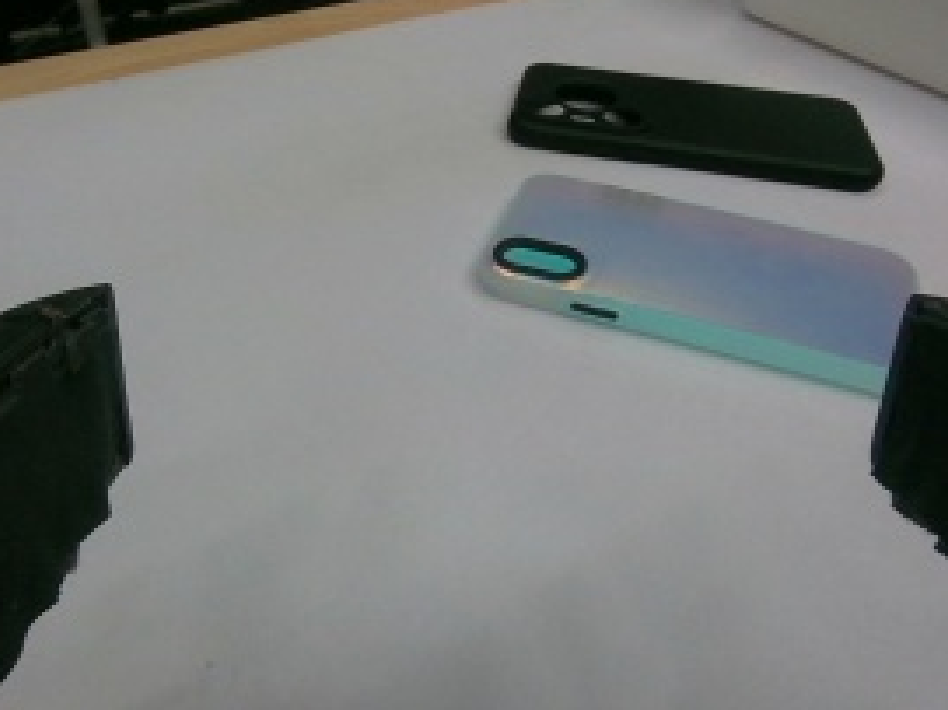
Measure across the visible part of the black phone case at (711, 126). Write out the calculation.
Real span ~ 16.0 cm
Edge pixels: (519, 100), (872, 149)
Span in pixels = sqrt((872 - 519)**2 + (149 - 100)**2) = 356 px
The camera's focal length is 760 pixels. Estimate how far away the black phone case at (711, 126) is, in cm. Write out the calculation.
Distance = focal length * real span / span in pixels = 760 * 16.0 / 356 = 34.2 cm
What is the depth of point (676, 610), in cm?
17.9
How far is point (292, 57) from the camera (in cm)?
41.9
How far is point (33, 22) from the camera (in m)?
1.663
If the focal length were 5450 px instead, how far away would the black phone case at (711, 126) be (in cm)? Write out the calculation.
Distance = focal length * real span / span in pixels = 5450 * 16.0 / 356 = 244.9 cm
